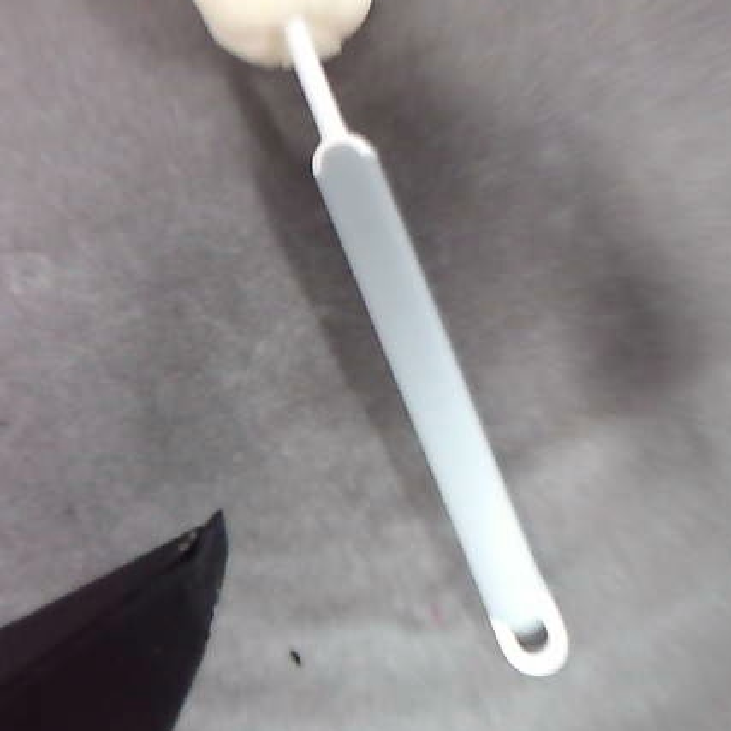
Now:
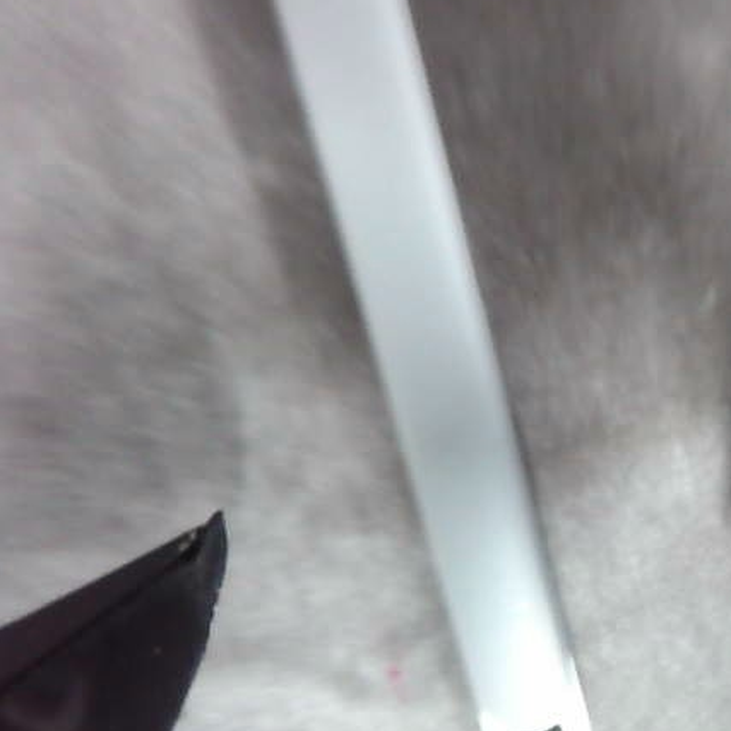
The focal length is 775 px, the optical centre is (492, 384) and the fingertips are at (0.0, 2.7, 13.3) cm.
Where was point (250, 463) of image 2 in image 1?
[331, 484]
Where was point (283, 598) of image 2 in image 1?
[360, 571]
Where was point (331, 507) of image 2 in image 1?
[384, 508]
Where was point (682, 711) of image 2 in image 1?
[620, 614]
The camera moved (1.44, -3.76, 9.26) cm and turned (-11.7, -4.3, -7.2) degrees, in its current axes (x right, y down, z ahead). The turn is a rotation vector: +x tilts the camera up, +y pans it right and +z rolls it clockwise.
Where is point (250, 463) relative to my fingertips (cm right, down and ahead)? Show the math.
Match in image 1: (331, 484)
Lens distortion: small
Corrected for the turn = (331, 484) rotated by (11.7, 4.3, 7.2) degrees = (390, 308)
Shift in y = 308 - 463 = -155 px
Pixels from centre = 308 - 384 = -76 px
Depth = (focal length * move down - pixels from centre * move ahead) / shift = (775 * (-3.76) - (-76) * 9.26) / (-155) = (-2914 - (-703.76)) / (-155) = -2210.24 / (-155) = 14.3 cm
Right of the camera = (x - centre x) * depth / focal length = (250 - 492) * 14.3 / 775 = -4.5 cm
Down from the camera = (y - centre y) * depth / focal length = (463 - 384) * 14.3 / 775 = 1.5 cm
Offset = (right, down, depth) - fingertips = (-4.5, 1.5, 14.3) - (0.0, 2.7, 13.3) = (-4.5, -1.2, 1.0) cm
Would the fingertips close on that exact spot? maybe
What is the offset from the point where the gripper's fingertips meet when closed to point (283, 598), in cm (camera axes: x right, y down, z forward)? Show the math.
Match in image 1: (360, 571)
Lens distortion: small
Corrected for the turn = (360, 571) rotated by (11.7, 4.3, 7.2) degrees = (410, 395)
Shift in y = 395 - 598 = -203 px
Pixels from centre = 395 - 384 = 11 px
Depth = (focal length * move down - pixels from centre * move ahead) / shift = (775 * (-3.76) - 11 * 9.26) / (-203) = (-2914 - 101.86) / (-203) = -3015.86 / (-203) = 14.9 cm
Right of the camera = (x - centre x) * depth / focal length = (283 - 492) * 14.9 / 775 = -4.0 cm
Down from the camera = (y - centre y) * depth / focal length = (598 - 384) * 14.9 / 775 = 4.1 cm
Offset = (right, down, depth) - fingertips = (-4.0, 4.1, 14.9) - (0.0, 2.7, 13.3) = (-4.0, 1.4, 1.6) cm
Would the fingertips close on that exact spot? maybe
